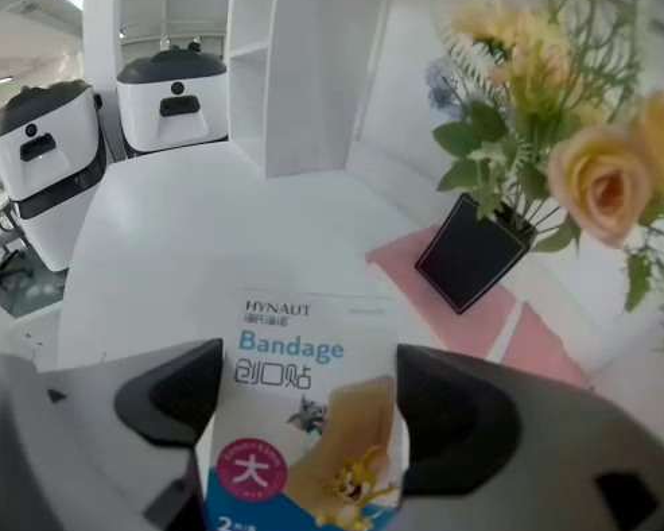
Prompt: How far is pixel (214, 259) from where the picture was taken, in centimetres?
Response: 23.2 cm

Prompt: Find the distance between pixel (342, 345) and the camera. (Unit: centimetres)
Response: 10.1 cm

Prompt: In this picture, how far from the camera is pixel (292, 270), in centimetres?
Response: 25.0 cm

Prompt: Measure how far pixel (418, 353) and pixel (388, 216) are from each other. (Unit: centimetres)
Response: 33.2 cm

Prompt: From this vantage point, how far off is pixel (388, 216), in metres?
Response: 0.382 m

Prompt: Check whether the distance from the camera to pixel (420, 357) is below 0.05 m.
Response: No

